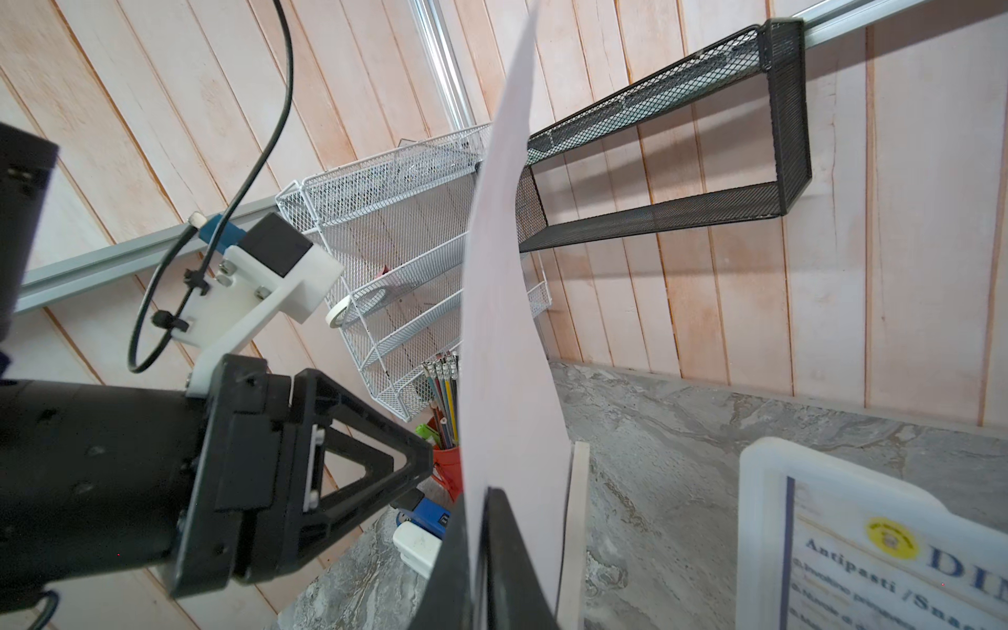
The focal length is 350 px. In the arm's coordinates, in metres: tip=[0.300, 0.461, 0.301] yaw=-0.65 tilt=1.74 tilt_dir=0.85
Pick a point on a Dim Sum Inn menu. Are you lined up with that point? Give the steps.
Dim Sum Inn menu: pixel (873, 560)
Where the gripper would land if lowered vertically: (502, 514)
Error right in the picture ~ 0.119 m
Error up in the picture ~ 0.032 m (measured parallel to the ground, though from here the point appears below the landing spot)
Picture right, in the arm's axes = (cos(yaw), sin(yaw)) = (cos(-0.65), sin(-0.65)) = (0.796, -0.605)
Picture up, in the arm's axes = (-sin(yaw), cos(yaw)) = (0.605, 0.796)
Move = error right * picture right + error up * picture up = 0.119 * (0.796, -0.605) + 0.032 * (0.605, 0.796) = (0.114, -0.047) m
Target = tip + move = (0.300, 0.461) + (0.114, -0.047) = (0.414, 0.414) m
Distance to move = sqrt(0.114**2 + (-0.047)**2) = 0.123 m
Lined up (within 0.02 m)? 0.123 >= 0.02, so no
